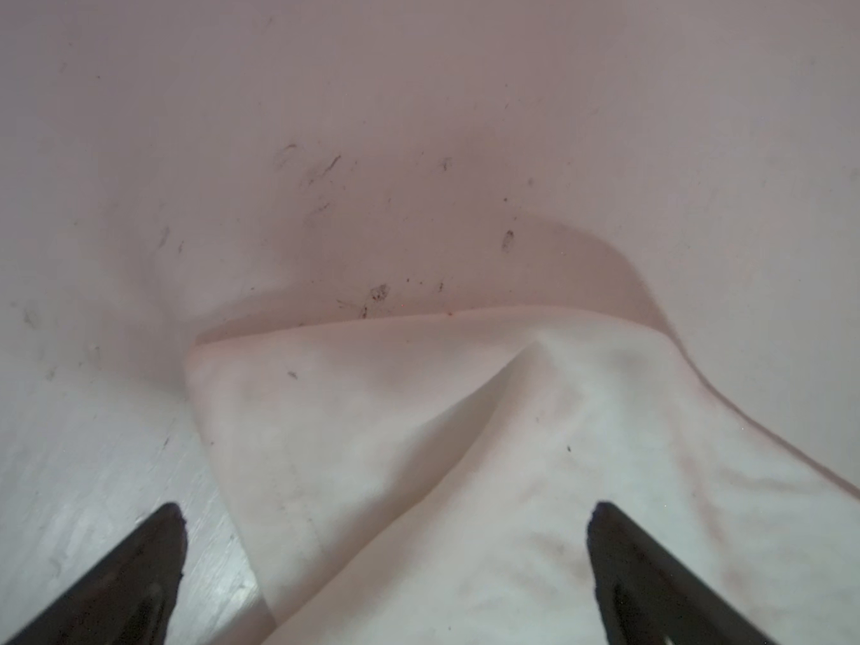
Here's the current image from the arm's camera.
Measured along the approach axis, the fingertips are short of the off-white cloth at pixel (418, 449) by 3.6 centimetres.
With respect to the gripper tips, the lateral displacement of the off-white cloth is 1.2 centimetres to the right.
